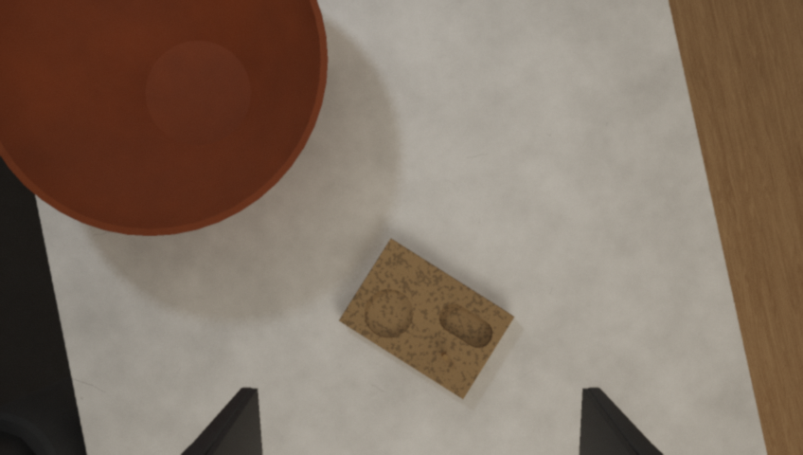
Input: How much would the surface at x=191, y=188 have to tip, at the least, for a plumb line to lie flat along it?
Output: 48 degrees.
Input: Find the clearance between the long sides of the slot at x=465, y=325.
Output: 0.8 inches.
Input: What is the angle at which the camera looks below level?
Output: 89 degrees.
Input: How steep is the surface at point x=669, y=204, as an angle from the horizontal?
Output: 0 degrees.
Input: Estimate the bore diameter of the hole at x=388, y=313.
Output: 1.4 inches.
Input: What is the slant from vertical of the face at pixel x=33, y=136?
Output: 37 degrees.
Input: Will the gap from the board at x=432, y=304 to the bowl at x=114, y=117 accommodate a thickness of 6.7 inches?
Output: No.
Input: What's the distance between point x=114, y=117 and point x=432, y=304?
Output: 10.7 inches.
